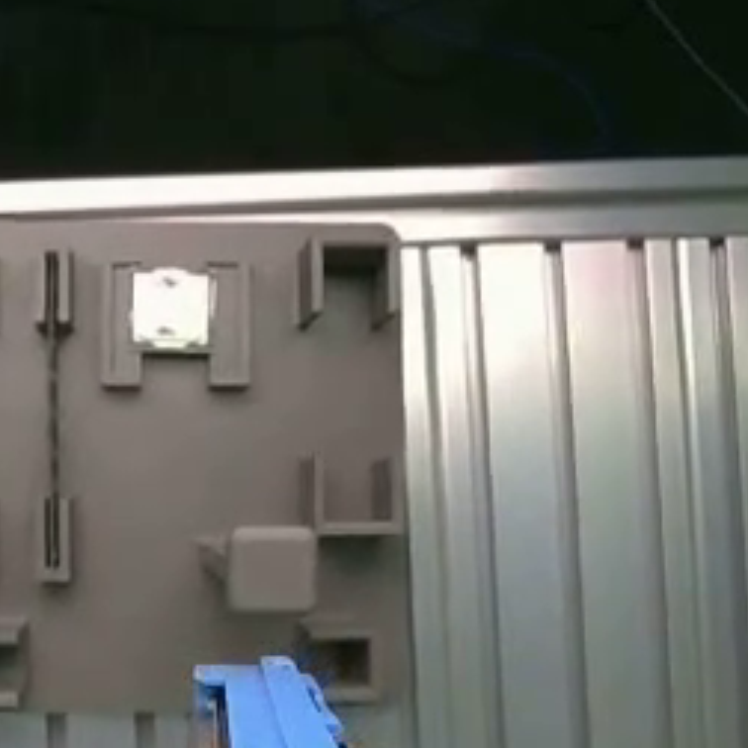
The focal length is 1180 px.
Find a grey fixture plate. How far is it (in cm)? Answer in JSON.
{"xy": [200, 375], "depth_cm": 52.6}
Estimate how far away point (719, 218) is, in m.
0.551
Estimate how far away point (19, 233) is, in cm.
52.1
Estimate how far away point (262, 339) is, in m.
0.527
